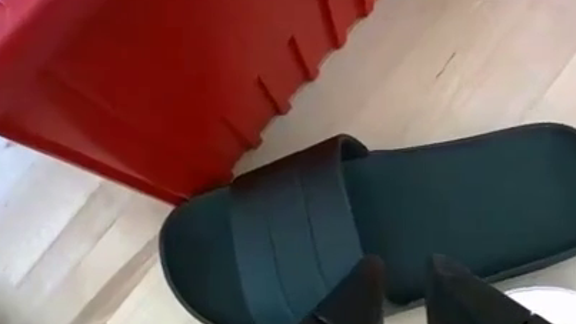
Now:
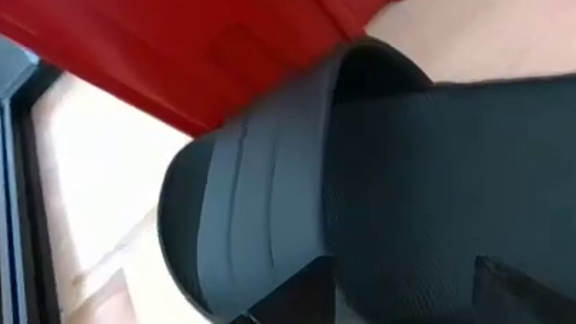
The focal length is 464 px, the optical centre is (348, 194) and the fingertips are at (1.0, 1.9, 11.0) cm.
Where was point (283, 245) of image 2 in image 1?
[332, 263]
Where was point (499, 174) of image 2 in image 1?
[424, 206]
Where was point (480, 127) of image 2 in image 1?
[406, 177]
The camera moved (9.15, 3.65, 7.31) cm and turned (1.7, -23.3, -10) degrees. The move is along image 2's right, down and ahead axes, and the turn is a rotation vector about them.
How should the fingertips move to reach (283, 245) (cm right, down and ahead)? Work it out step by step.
Same point in image 1: (332, 263)
Lens distortion: small
With the camera's turn undone = (332, 263) rotated by (-1.7, 23.3, 10) degrees = (514, 296)
Shift in x = 514 − 283 = 231 px
Pixels from centre = 514 − 348 = 166 px
Depth = (focal length × move right − pixels from centre × move ahead) ÷ shift = (464 × 9.15 − 166 × 7.31) ÷ 231 = (4245.6 − 1213.46) ÷ 231 = 3032.14 ÷ 231 = 13.1 cm
Right of the camera = (x − centre x) × depth ÷ focal length = (283 − 348) × 13.1 ÷ 464 = -1.8 cm
Down from the camera = (y − centre y) × depth ÷ focal length = (245 − 194) × 13.1 ÷ 464 = 1.4 cm
From the fingertips = (right, down, depth) − fingertips = (-1.8, 1.4, 13.1) − (1.0, 1.9, 11.0) = (-2.8, -0.5, 2.1) cm
Between the fingers? no
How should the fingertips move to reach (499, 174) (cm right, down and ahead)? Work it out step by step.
Same point in image 1: (424, 206)
Lens distortion: small
With the camera's turn undone = (424, 206) rotated by (-1.7, 23.3, 10) degrees = (639, 257)
Shift in x = 639 − 499 = 140 px
Pixels from centre = 639 − 348 = 291 px
Depth = (focal length × move right − pixels from centre × move ahead) ÷ shift = (464 × 9.15 − 291 × 7.31) ÷ 140 = (4245.6 − 2127.21) ÷ 140 = 2118.39 ÷ 140 = 15.1 cm
Right of the camera = (x − centre x) × depth ÷ focal length = (499 − 348) × 15.1 ÷ 464 = 4.9 cm
Down from the camera = (y − centre y) × depth ÷ focal length = (174 − 194) × 15.1 ÷ 464 = -0.7 cm
From the fingertips = (right, down, depth) − fingertips = (4.9, -0.7, 15.1) − (1.0, 1.9, 11.0) = (3.9, -2.6, 4.1) cm
Between the fingers? no
